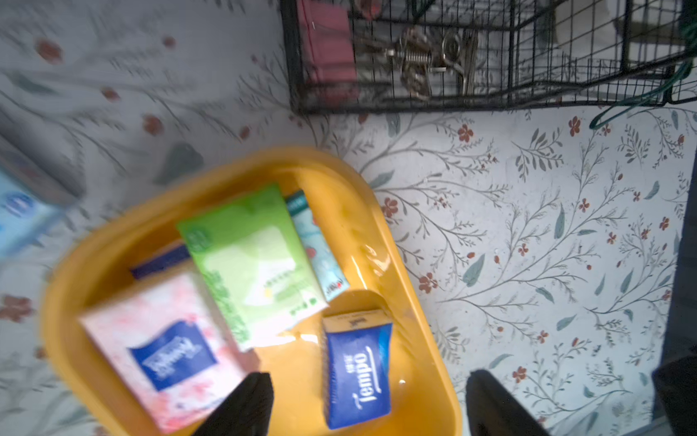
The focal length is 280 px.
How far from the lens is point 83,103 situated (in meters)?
0.172

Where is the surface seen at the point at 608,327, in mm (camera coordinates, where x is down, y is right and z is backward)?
(125, 318, -319)

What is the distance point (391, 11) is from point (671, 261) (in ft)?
1.477

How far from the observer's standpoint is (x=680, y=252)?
1.109ft

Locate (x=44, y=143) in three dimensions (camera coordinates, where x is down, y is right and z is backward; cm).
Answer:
(-3.9, -17.2, -17.0)

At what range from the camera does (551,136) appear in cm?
26.0

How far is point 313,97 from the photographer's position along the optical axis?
198mm

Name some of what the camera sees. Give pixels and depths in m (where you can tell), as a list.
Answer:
- storage box (373, 258)
- pocket tissues (254, 263): 0.145 m

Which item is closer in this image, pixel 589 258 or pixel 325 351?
pixel 325 351

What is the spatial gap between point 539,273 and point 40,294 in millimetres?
400

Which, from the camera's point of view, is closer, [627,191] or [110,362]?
[110,362]

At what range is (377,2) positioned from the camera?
19.3cm

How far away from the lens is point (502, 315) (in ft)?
0.900

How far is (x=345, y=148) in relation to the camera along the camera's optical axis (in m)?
0.212

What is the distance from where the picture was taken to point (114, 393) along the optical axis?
0.140m

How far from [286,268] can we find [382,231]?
0.179 feet

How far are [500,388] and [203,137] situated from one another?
0.201m
